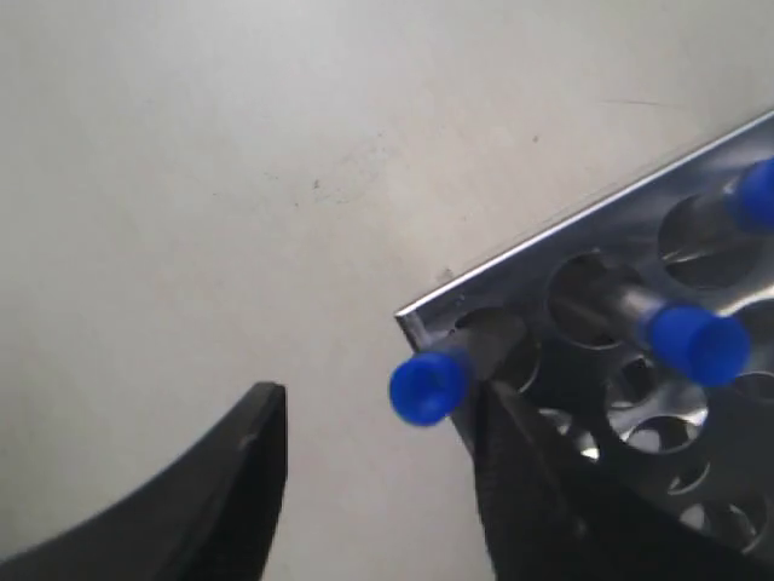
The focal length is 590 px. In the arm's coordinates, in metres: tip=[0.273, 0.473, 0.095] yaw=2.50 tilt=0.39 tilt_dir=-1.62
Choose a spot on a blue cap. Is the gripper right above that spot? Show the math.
Blue cap: pixel (705, 345)
Where the gripper would land: (441, 344)
Offset right in the picture ≈ 0.055 m
Offset up in the picture ≈ 0.022 m
Picture right, in the arm's axes = (cos(yaw), sin(yaw)) = (cos(2.50), sin(2.50)) = (-0.801, 0.598)
Picture up, in the arm's axes = (-sin(yaw), cos(yaw)) = (-0.598, -0.801)
Move = offset right × picture right + offset up × picture up = 0.055 × (-0.801, 0.598) + 0.022 × (-0.598, -0.801) = (-0.057, 0.015) m
Target = tip + move = (0.273, 0.473) + (-0.057, 0.015) = (0.216, 0.488) m
Distance to move = √((-0.057)² + 0.015²) = 0.059 m
Lined up (within 0.02 m)? 0.059 ≥ 0.02, so no
